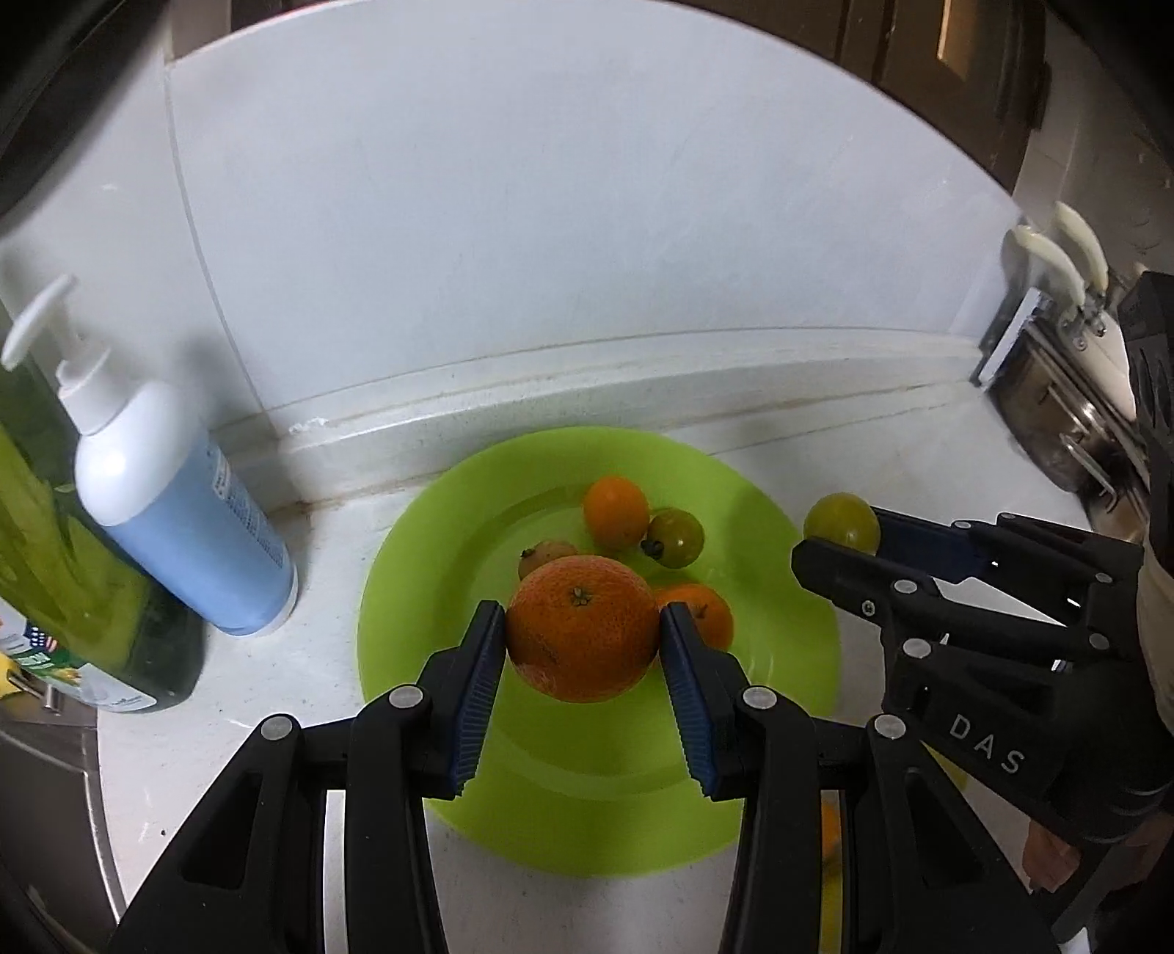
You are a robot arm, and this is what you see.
Operator: which of the small green tomato at (x=673, y=537) and the green plate at (x=587, y=806) does the camera see from farther away
Use a full sentence.
Robot: Looking at the small green tomato at (x=673, y=537) and the green plate at (x=587, y=806), the one further back is the small green tomato.
Operator: Any idea how wide the small green tomato at (x=673, y=537) is? Use a full sentence.
Robot: The span of the small green tomato at (x=673, y=537) from edge to edge is 2.9cm.
